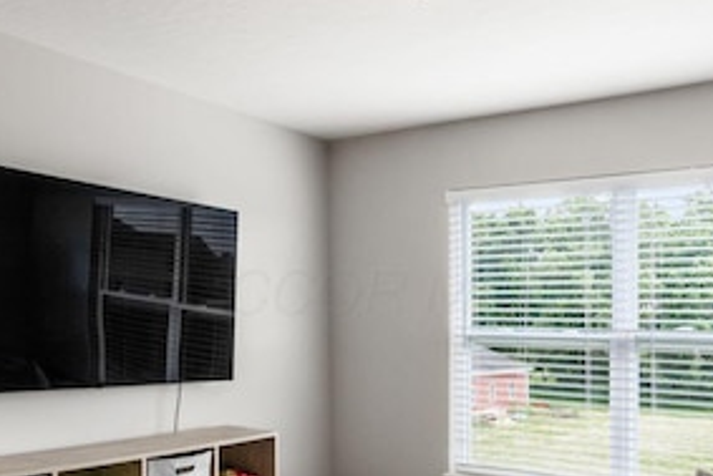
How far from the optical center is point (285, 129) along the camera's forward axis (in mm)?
4470

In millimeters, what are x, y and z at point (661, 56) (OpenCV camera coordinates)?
(1204, -707, 3208)

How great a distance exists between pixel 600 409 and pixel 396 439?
1151 mm

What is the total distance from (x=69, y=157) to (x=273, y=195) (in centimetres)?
122

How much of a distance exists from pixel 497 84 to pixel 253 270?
1540 mm

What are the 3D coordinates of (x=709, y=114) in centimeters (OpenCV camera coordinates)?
(153, -53, 349)

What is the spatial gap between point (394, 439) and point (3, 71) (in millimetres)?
2595

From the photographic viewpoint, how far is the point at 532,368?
13.0 feet

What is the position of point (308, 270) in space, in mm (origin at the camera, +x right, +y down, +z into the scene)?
(-261, 193, 4554)

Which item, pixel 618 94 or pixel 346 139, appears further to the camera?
pixel 346 139

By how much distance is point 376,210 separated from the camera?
14.8 ft

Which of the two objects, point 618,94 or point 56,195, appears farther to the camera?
point 618,94

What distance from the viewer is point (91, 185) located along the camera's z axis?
10.8 ft

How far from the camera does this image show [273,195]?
4.35 m

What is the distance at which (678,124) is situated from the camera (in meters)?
3.56

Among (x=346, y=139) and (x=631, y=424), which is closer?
(x=631, y=424)

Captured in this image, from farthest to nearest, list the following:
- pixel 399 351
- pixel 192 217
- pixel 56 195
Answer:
pixel 399 351 → pixel 192 217 → pixel 56 195

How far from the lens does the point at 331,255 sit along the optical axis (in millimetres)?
4688

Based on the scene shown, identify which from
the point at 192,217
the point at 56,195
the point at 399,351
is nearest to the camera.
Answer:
the point at 56,195

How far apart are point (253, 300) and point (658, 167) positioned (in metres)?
2.06

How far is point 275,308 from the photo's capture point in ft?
14.1

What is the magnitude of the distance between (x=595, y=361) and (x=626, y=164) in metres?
0.92

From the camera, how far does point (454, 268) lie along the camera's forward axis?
167 inches
